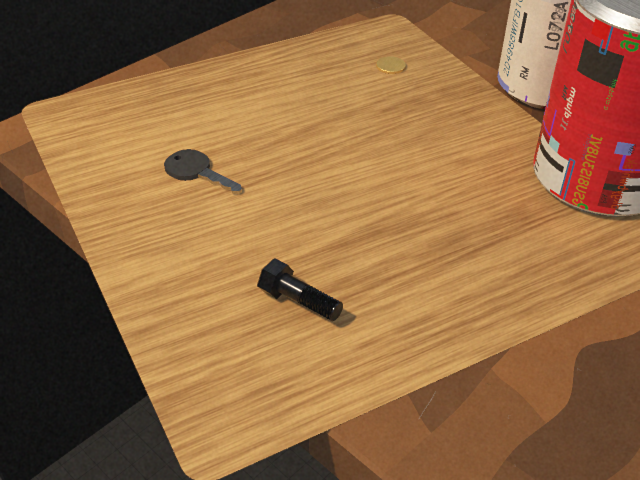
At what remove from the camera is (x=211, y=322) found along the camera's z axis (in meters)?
0.360

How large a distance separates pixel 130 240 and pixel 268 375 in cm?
11.2

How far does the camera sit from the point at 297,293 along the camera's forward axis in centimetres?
35.9

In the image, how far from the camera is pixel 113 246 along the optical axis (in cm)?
39.7

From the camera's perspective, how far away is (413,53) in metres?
0.542

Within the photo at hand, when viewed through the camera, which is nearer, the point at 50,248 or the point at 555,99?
the point at 555,99

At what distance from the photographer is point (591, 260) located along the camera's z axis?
15.45 inches

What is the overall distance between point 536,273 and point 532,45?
153 millimetres

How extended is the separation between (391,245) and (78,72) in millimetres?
614

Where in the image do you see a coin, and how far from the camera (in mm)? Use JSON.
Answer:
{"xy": [391, 65], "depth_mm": 525}

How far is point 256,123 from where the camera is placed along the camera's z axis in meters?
0.478

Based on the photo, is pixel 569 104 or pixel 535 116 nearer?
pixel 569 104

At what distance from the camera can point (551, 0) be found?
441 millimetres

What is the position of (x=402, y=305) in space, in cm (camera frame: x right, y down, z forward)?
(3.8, 3.1, 36.9)

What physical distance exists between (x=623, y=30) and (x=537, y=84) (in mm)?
128

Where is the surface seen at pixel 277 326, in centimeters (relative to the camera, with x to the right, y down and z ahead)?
(-1.9, 3.9, 35.9)

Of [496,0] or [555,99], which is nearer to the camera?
[555,99]

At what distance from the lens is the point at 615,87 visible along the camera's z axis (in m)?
0.366
